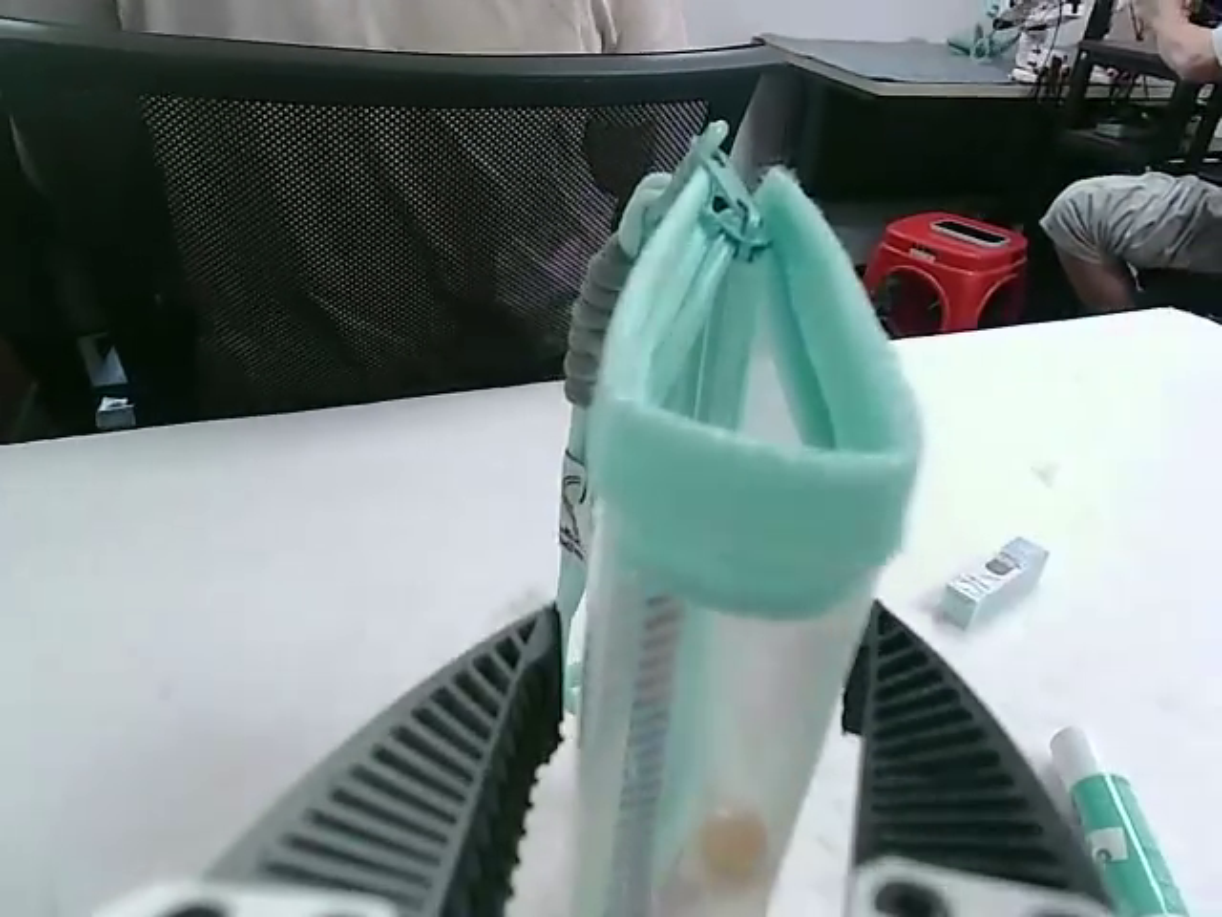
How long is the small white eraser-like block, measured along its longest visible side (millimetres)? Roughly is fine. 45 mm
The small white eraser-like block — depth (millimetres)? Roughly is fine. 309 mm
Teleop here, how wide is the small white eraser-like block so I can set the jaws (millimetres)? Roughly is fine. 17 mm
